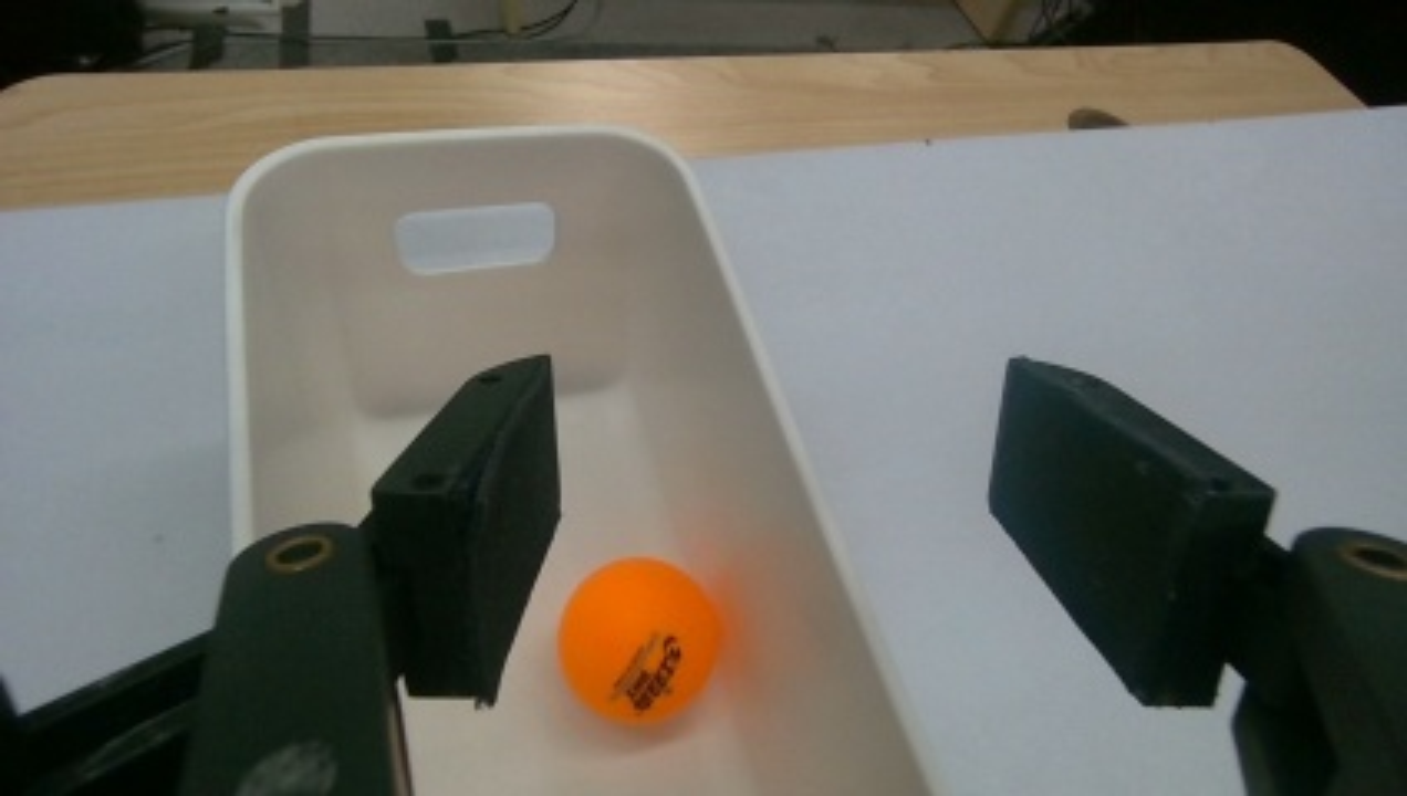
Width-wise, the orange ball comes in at 4.0 centimetres.
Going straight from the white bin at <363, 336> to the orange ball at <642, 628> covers 11.2 centimetres.
